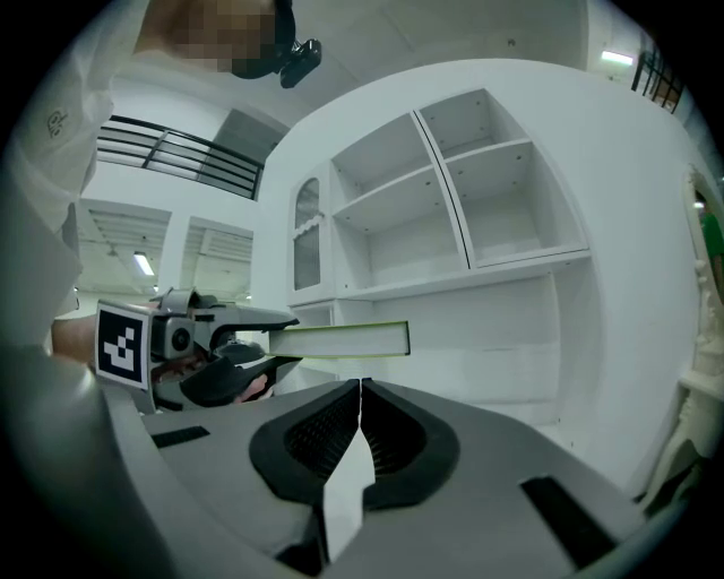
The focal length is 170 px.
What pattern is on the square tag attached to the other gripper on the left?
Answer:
The tag has a blocky black and white pattern, like a fiducial marker.
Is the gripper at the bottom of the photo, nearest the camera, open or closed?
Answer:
Closed, with its tips together
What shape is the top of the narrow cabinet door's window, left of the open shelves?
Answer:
Arched
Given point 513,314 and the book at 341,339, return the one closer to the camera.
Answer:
book at 341,339
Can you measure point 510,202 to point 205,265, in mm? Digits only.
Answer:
4330
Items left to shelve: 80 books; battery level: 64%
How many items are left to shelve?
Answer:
There are 80 books left to shelve.
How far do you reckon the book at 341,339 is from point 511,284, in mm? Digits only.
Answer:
599
